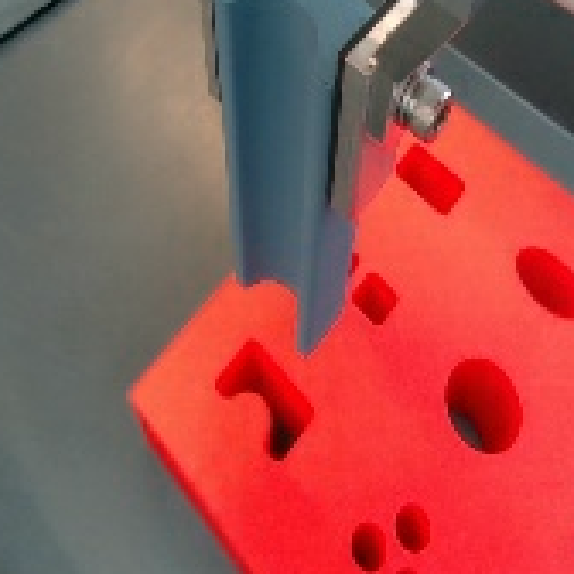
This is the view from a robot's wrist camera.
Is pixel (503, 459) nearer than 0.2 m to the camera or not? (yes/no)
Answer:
no
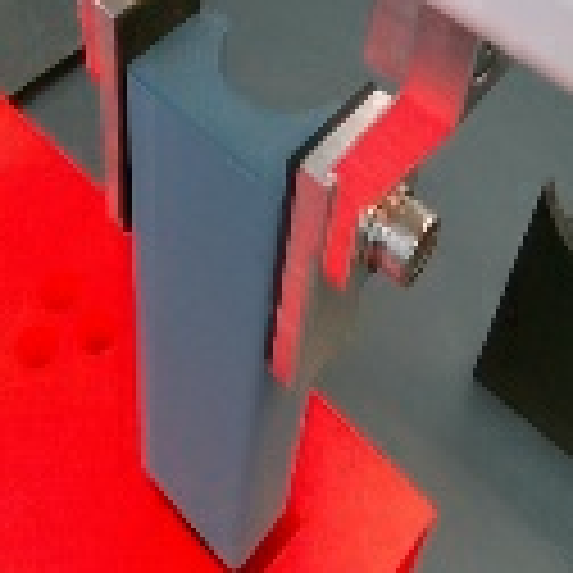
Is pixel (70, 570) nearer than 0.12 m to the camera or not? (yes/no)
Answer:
no
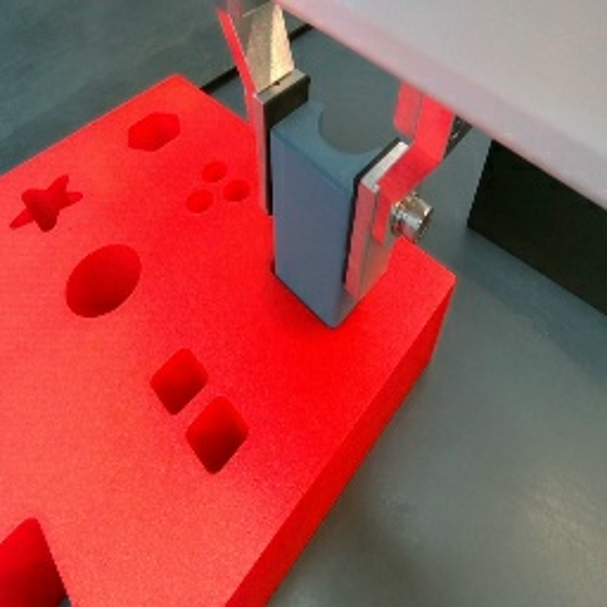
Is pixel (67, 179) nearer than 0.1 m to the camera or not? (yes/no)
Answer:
no
